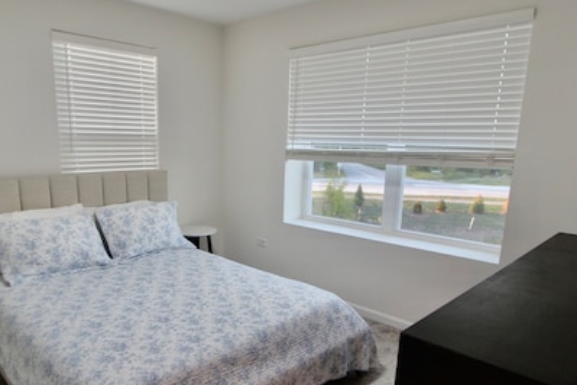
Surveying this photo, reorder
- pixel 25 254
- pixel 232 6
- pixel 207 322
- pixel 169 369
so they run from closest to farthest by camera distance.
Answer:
pixel 169 369 < pixel 207 322 < pixel 25 254 < pixel 232 6

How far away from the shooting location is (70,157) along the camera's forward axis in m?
3.20

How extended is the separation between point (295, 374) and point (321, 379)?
0.82 feet

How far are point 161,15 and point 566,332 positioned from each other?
3631 mm

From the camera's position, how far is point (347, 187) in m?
3.60

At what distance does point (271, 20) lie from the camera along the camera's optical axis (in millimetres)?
3760

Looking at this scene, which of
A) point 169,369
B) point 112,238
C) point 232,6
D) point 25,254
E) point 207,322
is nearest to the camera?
point 169,369

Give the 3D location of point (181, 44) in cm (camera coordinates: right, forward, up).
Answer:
(-94, 383, 126)

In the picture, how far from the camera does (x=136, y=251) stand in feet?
9.83

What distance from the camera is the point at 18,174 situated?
2934mm

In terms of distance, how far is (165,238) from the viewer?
3.19m

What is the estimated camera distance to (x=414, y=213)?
10.6ft

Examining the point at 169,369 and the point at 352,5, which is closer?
the point at 169,369

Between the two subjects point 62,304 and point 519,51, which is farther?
point 519,51

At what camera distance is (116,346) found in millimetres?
1697

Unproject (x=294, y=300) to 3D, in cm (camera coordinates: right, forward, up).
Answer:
(3, 228, -58)

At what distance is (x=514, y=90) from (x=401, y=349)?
2269mm

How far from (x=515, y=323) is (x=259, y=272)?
193 centimetres

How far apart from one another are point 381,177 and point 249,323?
180 cm

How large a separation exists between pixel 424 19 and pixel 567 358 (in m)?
2.59

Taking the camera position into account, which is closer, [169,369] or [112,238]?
[169,369]

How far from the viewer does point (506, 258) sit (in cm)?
273

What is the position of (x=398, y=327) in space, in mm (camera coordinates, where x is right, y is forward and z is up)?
(793, 3156, -996)
